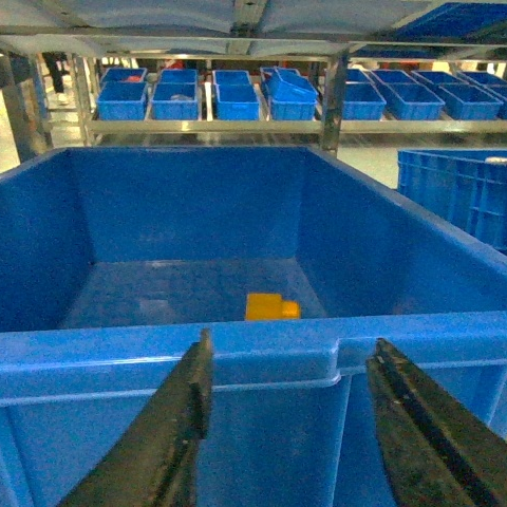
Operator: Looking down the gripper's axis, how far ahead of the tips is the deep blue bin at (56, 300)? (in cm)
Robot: 31.5
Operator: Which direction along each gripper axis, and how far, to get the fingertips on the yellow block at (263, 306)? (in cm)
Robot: 0.5 right, 18.2 down and 26.5 forward
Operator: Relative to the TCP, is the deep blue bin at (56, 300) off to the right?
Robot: No.
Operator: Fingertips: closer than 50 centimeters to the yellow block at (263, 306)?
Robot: Yes.
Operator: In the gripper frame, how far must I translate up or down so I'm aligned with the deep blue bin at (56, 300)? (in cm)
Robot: 20.9 down
